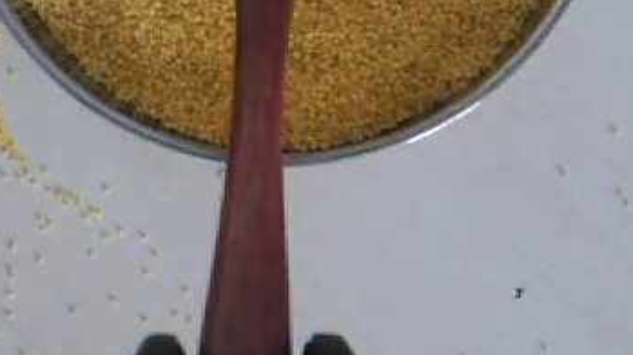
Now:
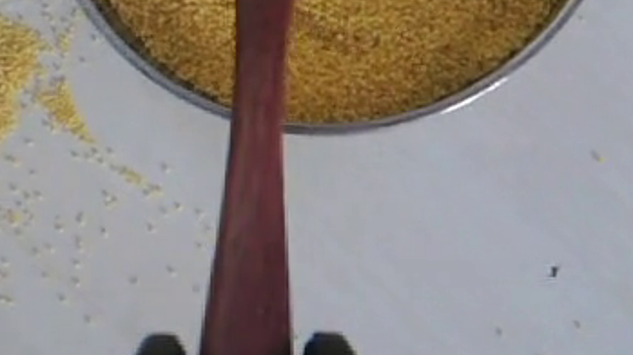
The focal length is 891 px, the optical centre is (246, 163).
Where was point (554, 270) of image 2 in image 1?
[518, 292]
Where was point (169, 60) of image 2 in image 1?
[107, 79]
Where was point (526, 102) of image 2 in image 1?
[490, 114]
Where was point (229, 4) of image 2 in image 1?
[174, 16]
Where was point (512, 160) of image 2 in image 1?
[475, 175]
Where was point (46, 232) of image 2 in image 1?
out of view
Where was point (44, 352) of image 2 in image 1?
out of view
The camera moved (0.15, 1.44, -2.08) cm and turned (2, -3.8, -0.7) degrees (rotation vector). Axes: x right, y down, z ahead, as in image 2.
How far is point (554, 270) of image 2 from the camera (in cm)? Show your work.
Same point in image 1: (518, 292)
Lens distortion: small
Corrected for the turn = (518, 292) rotated by (-2, 3.8, 0.7) degrees = (584, 331)
Shift in y = 331 − 270 = 61 px
Pixels from centre = 331 − 163 = 168 px
Depth = (focal length × move down − pixels from centre × move ahead) ÷ shift = (891 × 1.44 − 168 × (-2.08)) ÷ 61 = (1283.04 − (-349.44)) ÷ 61 = 1632.48 ÷ 61 = 26.8 cm
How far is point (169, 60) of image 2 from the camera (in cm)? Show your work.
Same point in image 1: (107, 79)
Lens distortion: small
Corrected for the turn = (107, 79) rotated by (-2, 3.8, 0.7) degrees = (168, 110)
Shift in y = 110 − 60 = 50 px
Pixels from centre = 110 − 163 = -53 px
Depth = (focal length × move down − pixels from centre × move ahead) ÷ shift = (891 × 1.44 − (-53) × (-2.08)) ÷ 50 = (1283.04 − 110.24) ÷ 50 = 1172.8 ÷ 50 = 23.5 cm
